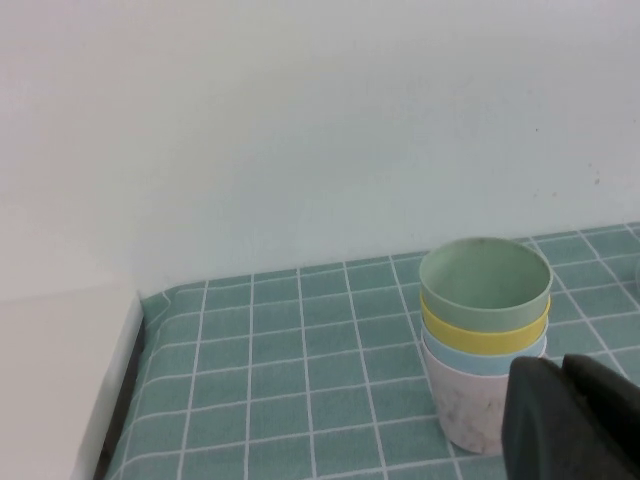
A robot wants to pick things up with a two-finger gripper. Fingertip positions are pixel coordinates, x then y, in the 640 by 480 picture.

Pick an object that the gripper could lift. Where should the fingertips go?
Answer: [[413, 305], [558, 312]]

